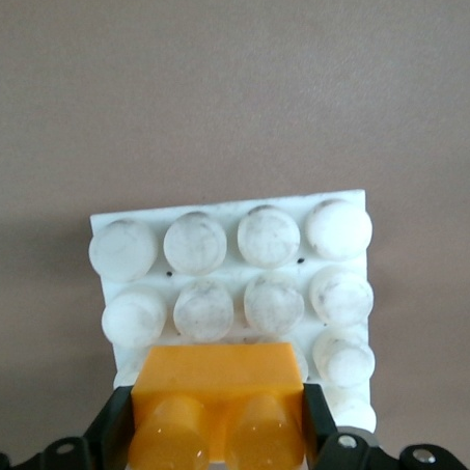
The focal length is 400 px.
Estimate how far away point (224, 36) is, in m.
0.175
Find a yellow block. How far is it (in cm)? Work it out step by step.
Location: (211, 402)
Edges: (135, 419), (300, 416)
Span in the image = sqrt((300 - 135)^2 + (419 - 416)^2) = 165 px
True span: about 5.9 cm
Distance from the camera = focal length * true span / span in the image = 400 * 5.9 / 165 = 14.3 cm
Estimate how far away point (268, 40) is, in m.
0.176
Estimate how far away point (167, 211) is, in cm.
18.8
